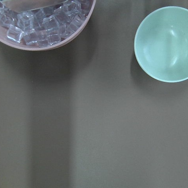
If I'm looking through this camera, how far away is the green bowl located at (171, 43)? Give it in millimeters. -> 368 millimeters
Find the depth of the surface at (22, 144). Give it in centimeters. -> 39.0 centimeters
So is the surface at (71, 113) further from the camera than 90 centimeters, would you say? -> No
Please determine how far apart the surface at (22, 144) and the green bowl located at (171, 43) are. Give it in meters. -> 0.375 meters
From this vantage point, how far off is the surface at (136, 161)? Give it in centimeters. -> 38.4 centimeters
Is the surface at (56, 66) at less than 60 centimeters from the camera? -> Yes
